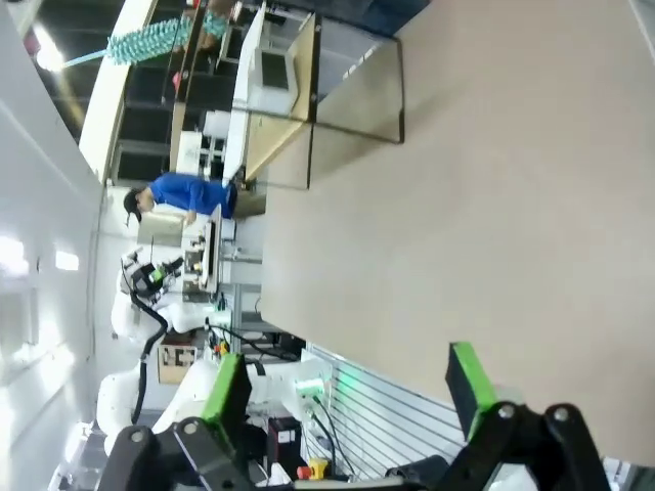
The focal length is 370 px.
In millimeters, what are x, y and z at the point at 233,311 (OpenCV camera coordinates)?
(-639, 399, 2422)

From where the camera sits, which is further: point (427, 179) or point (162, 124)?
point (162, 124)

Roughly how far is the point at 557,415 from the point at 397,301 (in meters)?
0.465

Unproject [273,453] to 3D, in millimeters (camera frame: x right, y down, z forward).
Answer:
(-342, 1261, 2060)

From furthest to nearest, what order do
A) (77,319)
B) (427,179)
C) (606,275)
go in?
(77,319)
(427,179)
(606,275)

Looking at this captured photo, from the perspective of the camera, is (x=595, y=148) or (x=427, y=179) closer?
(x=595, y=148)

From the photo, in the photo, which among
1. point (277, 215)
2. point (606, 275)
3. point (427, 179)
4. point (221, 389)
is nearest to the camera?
point (221, 389)

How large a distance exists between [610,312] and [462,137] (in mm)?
280

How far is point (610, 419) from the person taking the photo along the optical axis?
0.746ft

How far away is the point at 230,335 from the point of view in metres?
2.225

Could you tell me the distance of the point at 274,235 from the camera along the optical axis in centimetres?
115.6

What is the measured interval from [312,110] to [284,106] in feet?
0.244

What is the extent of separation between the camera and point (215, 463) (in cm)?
8.2

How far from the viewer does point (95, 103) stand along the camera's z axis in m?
4.074

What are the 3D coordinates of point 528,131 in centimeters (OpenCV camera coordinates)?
(21.2, -12.9, 33.7)

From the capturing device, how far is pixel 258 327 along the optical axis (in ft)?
8.045

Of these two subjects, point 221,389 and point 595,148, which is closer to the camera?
point 221,389

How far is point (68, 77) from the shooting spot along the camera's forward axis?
3.733 meters

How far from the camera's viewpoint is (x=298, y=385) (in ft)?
3.344

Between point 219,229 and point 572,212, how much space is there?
2.294 meters

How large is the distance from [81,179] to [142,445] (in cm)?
485.9

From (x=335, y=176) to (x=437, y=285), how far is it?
392 millimetres

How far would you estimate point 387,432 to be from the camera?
0.759m
